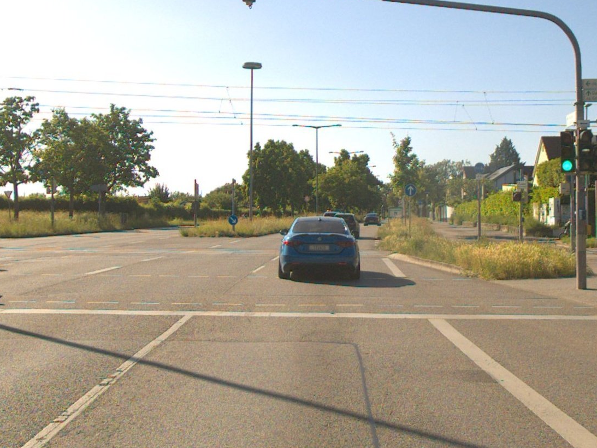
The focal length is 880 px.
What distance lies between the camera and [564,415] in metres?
6.59

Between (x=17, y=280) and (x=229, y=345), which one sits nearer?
(x=229, y=345)

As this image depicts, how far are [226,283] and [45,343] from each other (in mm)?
8524

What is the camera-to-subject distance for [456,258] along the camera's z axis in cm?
2423

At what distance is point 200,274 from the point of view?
20814 mm

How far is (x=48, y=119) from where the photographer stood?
79.3 metres

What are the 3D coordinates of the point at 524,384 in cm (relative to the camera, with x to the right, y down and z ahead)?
(203, 137, 787)

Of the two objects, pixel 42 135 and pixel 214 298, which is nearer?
pixel 214 298

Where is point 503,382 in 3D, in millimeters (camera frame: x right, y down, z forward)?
(1847, 1357, 7896)

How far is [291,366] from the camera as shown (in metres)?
8.56

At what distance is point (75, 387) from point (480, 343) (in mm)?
4956

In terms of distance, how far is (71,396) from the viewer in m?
7.20

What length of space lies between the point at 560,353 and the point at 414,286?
8512 millimetres

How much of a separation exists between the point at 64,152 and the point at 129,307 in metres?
68.5

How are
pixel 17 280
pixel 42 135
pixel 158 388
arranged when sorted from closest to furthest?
1. pixel 158 388
2. pixel 17 280
3. pixel 42 135

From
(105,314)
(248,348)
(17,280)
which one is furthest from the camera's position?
(17,280)

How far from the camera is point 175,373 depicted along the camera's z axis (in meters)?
8.12

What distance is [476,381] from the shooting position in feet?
26.5

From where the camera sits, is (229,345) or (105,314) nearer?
(229,345)

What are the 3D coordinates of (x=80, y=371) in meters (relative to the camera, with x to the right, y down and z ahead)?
(-2.05, 1.32, 8.37)

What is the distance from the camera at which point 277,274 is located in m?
21.3

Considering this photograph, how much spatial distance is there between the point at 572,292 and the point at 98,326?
31.2 feet

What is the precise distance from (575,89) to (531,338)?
331 inches
